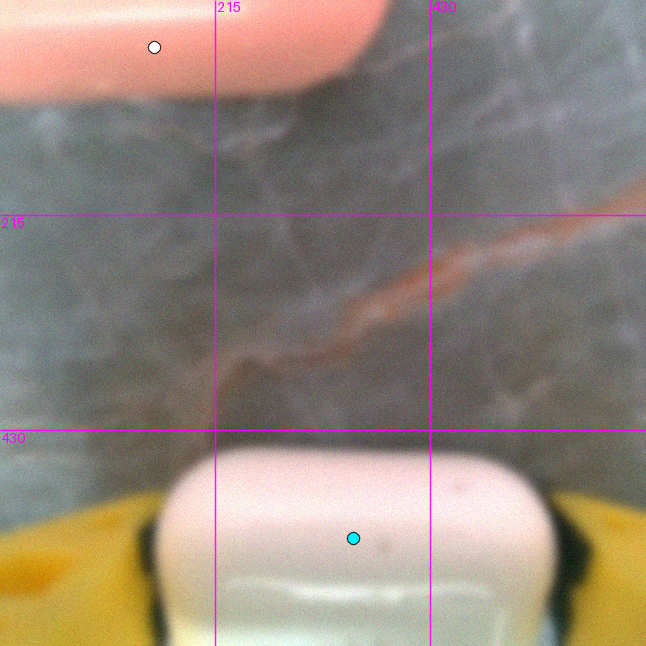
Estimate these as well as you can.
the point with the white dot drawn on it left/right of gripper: Left
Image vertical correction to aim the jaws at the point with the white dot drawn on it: Up
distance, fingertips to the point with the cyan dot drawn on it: 0.9 in
